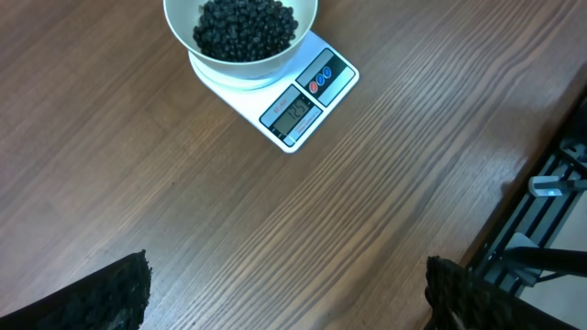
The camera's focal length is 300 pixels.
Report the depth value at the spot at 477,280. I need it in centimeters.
7.6 centimeters
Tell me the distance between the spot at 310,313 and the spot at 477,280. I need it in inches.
12.4 inches
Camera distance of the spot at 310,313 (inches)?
13.9 inches
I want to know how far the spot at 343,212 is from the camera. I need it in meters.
0.379 meters
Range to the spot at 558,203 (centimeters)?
38.9 centimeters
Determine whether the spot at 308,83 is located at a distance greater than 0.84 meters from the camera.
no
